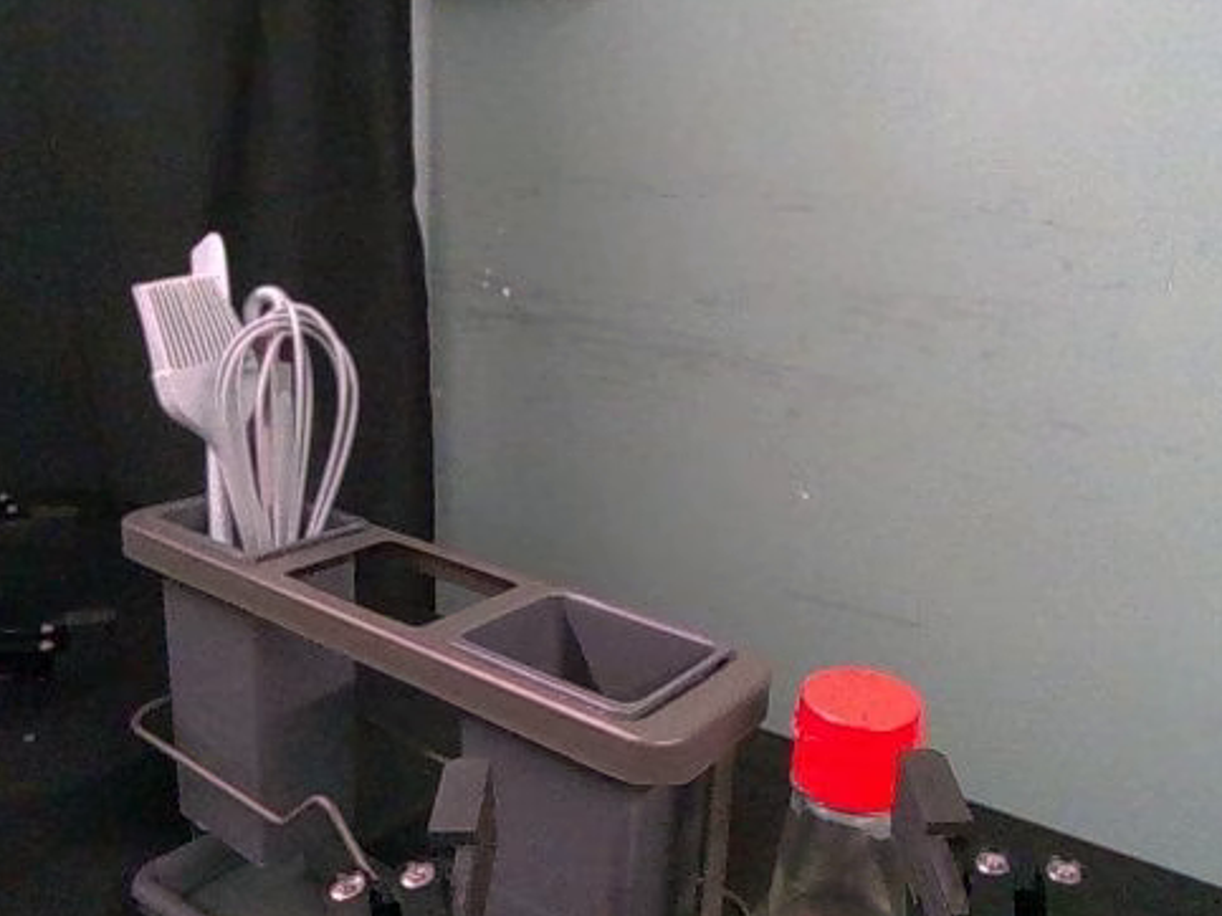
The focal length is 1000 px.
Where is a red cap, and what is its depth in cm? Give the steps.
Position in the image: (861, 714)
Edge pixels: (853, 810), (862, 669)
Size in the image = sqrt((862 - 853)^2 + (810 - 669)^2) = 141 px
Real size ≈ 3.4 cm
Distance = focal length * real size / size in the image = 1000 * 3.4 / 141 = 24.1 cm
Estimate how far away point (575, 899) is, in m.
0.263
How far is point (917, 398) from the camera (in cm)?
77.0
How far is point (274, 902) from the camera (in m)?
0.384
